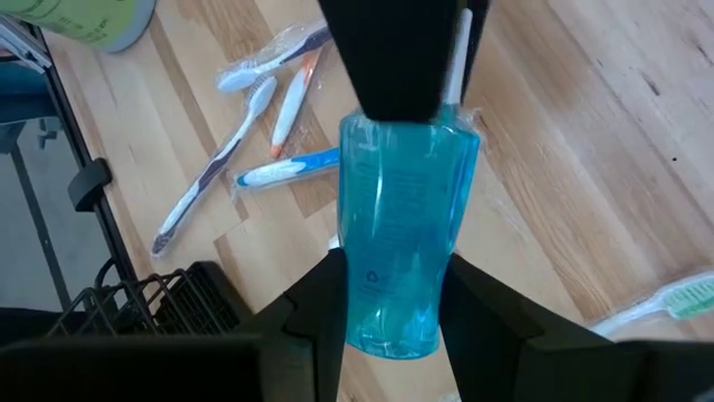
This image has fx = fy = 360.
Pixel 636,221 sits 0.20 m from the camera.
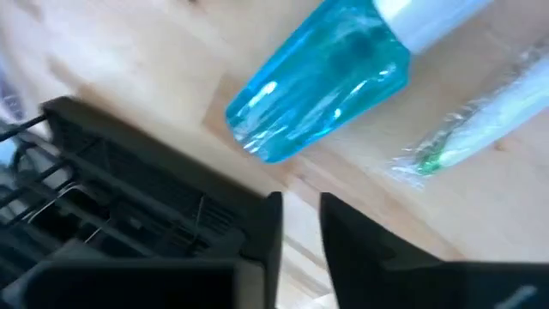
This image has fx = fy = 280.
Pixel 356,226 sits 0.08 m from the camera.
